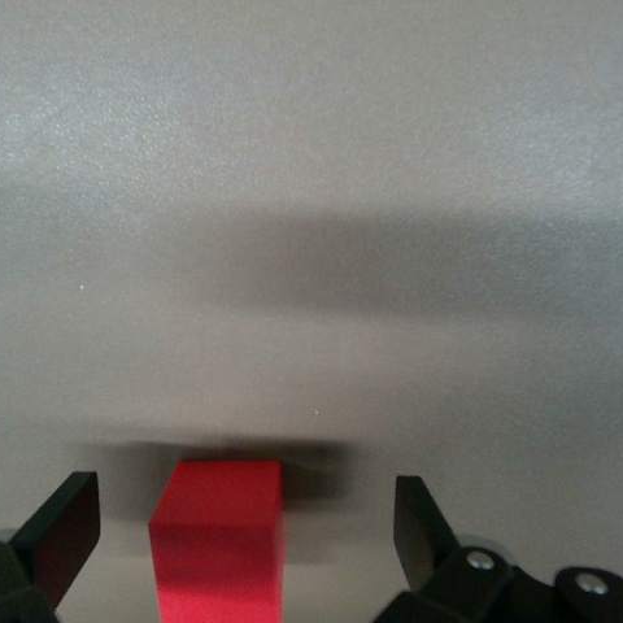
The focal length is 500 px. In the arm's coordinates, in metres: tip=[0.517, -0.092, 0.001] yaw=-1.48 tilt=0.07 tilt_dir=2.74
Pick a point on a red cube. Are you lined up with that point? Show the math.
Red cube: at (216, 526)
Where the gripper would land: (247, 507)
Offset right in the image: about -0.005 m
Offset up in the image: about 0.011 m, after correcting for the viewing angle (in raw pixels, the point is below the landing spot)
Image right, in the arm's axes = (cos(yaw), sin(yaw)) = (cos(-1.48), sin(-1.48)) = (0.091, -0.996)
Image up, in the arm's axes = (-sin(yaw), cos(yaw)) = (0.996, 0.091)
Move = offset right * image right + offset up * image up = -0.005 * (0.091, -0.996) + 0.011 * (0.996, 0.091) = (0.011, 0.006) m
New position = tip + move = (0.517, -0.092) + (0.011, 0.006) = (0.528, -0.086) m
Distance to move = sqrt(0.011^2 + 0.006^2) = 0.013 m
Lined up (within 0.02 m)? 0.013 < 0.02, so yes
